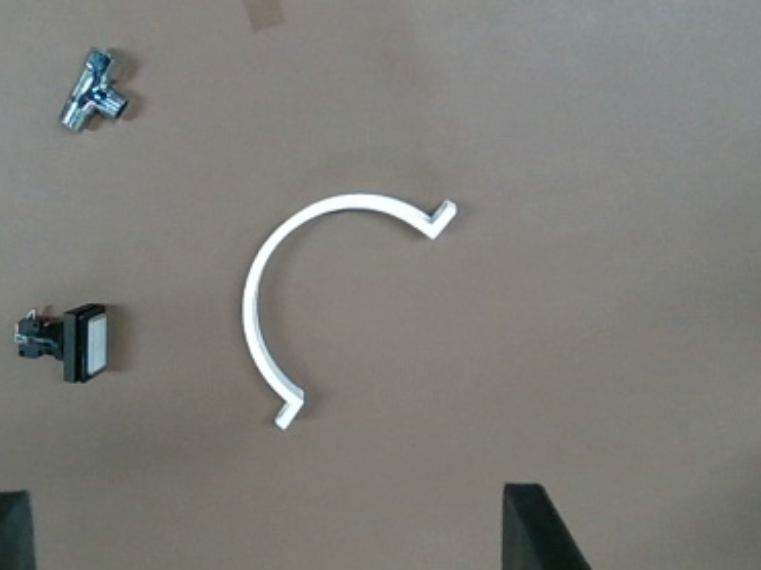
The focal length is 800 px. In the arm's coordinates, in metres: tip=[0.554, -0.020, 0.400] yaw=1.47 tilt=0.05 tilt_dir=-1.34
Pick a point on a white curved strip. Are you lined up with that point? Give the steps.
White curved strip: pixel (345, 204)
Where the gripper would land: (333, 232)
Gap right in the image ≈ 0.009 m
Gap up in the image ≈ 0.021 m
Image right, in the arm's axes = (cos(yaw), sin(yaw)) = (cos(1.47), sin(1.47)) = (0.101, 0.995)
Image up, in the arm's axes = (-sin(yaw), cos(yaw)) = (-0.995, 0.101)
Move = gap right × image right + gap up × image up = 0.009 × (0.101, 0.995) + 0.021 × (-0.995, 0.101) = (-0.020, 0.011) m
Target = tip + move = (0.554, -0.020) + (-0.020, 0.011) = (0.534, -0.009) m
Distance to move = √((-0.020)² + 0.011²) = 0.023 m
Lined up (within 0.02 m)? 0.023 ≥ 0.02, so no
